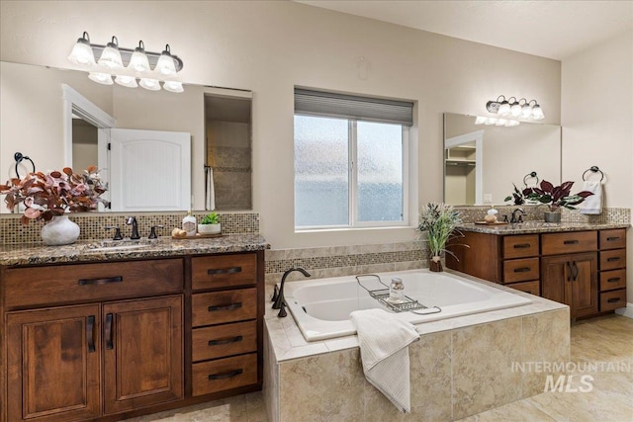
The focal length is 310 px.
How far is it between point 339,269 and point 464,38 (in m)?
2.47

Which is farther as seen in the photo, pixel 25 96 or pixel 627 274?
pixel 627 274

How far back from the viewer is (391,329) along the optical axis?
55.9 inches

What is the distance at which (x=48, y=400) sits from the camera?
57.7 inches

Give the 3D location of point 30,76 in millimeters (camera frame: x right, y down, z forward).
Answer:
(-1749, -822, 1867)

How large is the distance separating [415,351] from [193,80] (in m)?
2.21

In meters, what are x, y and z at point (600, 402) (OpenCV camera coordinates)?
(1.58, 1.07, 1.70)

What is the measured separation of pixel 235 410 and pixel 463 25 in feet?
11.1

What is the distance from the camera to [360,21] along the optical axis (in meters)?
2.56

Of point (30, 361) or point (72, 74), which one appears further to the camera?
point (72, 74)

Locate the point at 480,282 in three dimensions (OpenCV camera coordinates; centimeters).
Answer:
(127, 55, 237)

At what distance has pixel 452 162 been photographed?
2902mm

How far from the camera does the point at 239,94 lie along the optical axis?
2256mm

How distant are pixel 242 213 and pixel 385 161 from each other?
55.8 inches

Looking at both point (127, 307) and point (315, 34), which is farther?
point (315, 34)

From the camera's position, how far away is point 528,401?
171 cm

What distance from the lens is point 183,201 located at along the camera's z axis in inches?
84.0

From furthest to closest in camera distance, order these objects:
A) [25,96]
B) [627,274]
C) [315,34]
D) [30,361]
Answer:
[627,274], [315,34], [25,96], [30,361]

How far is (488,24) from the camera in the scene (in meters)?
2.68

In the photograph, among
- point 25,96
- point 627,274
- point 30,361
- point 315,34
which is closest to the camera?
point 30,361

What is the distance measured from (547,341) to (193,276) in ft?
6.67

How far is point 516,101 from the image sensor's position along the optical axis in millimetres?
3197

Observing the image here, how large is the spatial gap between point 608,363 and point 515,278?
2.43ft
